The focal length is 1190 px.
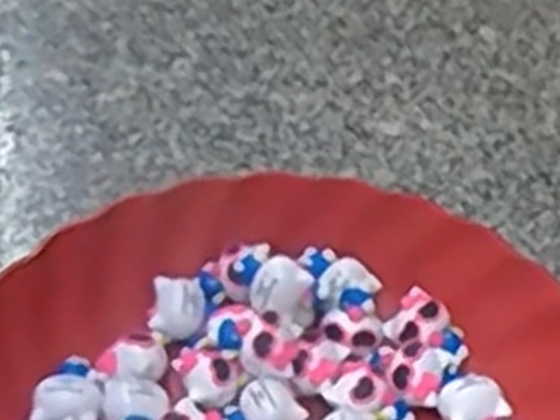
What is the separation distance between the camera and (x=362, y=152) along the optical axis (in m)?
0.59

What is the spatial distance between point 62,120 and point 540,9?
10.91 inches

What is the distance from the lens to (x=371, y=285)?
494 mm

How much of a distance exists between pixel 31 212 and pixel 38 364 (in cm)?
11.5

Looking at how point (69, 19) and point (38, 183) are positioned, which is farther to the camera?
point (69, 19)

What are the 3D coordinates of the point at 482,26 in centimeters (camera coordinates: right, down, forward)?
(11.2, -10.1, 66.3)

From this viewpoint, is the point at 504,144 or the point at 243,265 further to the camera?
the point at 504,144

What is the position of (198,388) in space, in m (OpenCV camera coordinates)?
(-0.032, 0.069, 0.459)

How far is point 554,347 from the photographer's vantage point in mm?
459

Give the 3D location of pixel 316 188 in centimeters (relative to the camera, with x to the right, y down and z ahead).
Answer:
(1.6, -0.9, 51.3)

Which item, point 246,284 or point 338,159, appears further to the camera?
point 338,159

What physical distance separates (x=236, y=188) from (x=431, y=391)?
12.2 cm

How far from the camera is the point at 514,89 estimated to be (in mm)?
628

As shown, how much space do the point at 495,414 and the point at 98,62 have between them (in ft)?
0.94

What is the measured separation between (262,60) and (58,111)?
0.366ft

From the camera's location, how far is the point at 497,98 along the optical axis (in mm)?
622

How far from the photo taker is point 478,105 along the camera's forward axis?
0.62m

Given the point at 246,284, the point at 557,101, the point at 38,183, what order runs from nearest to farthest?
1. the point at 246,284
2. the point at 38,183
3. the point at 557,101

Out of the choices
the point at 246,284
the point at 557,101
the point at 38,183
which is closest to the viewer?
the point at 246,284

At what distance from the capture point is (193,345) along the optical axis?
47.8 centimetres

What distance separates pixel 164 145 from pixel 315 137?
0.07 m

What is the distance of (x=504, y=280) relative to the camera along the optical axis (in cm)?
48.4

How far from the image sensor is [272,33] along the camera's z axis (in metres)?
0.65
